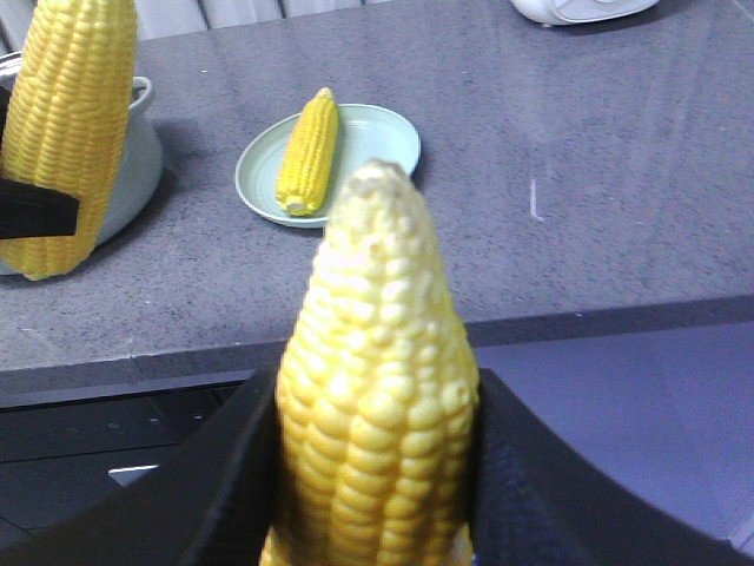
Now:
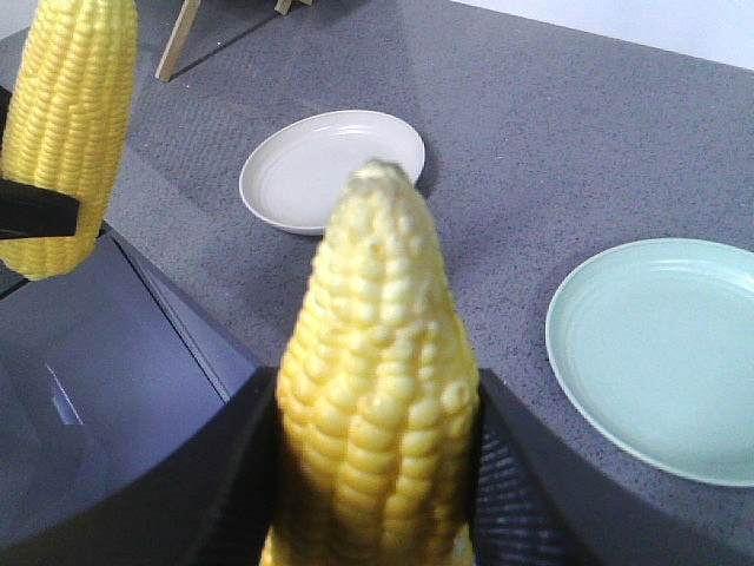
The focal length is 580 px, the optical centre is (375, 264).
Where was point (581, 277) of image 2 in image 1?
hidden
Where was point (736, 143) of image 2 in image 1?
[655, 240]
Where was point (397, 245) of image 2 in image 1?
moved
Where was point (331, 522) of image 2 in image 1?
moved
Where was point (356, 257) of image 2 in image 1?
moved
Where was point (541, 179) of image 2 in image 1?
hidden
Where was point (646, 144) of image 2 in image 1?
[554, 238]
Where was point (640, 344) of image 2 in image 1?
hidden
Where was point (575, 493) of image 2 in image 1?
on the gripper
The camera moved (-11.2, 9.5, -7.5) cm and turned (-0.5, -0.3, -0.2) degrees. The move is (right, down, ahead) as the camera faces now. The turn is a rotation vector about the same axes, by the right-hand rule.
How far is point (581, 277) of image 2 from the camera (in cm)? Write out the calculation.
Same point in image 1: hidden, so can't triangulate
Depth by eye ≈ 46.2 cm
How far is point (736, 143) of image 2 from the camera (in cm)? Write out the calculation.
Same point in image 1: (655, 240)
Lens distortion: small
With the camera's turn undone = (655, 240) rotated by (0.5, 0.3, 0.2) degrees = (659, 236)
Disparity in y = 236 − 143 = 93 px
Pixels from centre = 236 − 264 = -28 px
Depth = (focal length × move down − pixels from centre × move ahead) / disparity = (580 × 9.5 − (-28) × (-7.5)) / 93 = (5510 − 210) / 93 = 5300 / 93 = 57.0 cm
